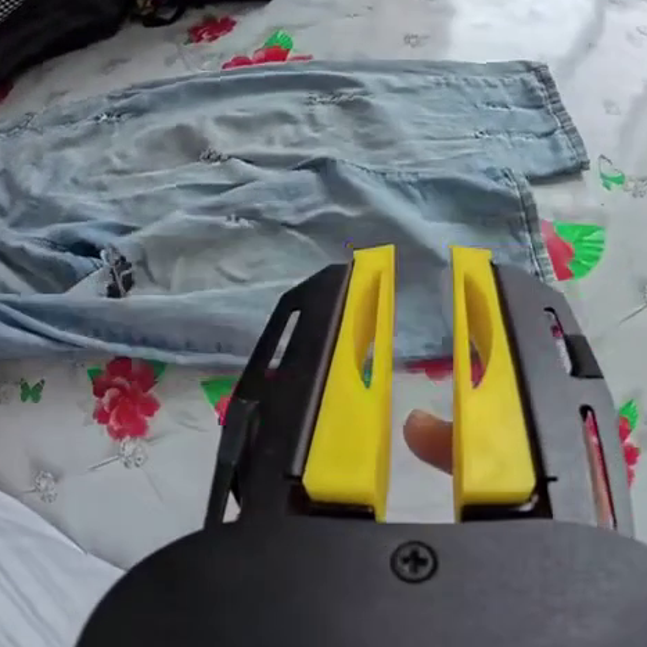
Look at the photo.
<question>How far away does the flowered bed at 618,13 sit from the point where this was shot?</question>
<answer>38.1 cm.</answer>
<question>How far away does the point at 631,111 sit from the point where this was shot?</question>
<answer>32.9 cm.</answer>
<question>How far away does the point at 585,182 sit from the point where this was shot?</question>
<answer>31.5 cm.</answer>
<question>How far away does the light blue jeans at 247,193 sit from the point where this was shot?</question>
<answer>34.6 cm.</answer>
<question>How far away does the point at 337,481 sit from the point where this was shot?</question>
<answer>6.7 cm.</answer>
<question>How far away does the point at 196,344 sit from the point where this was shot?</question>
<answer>31.8 cm.</answer>
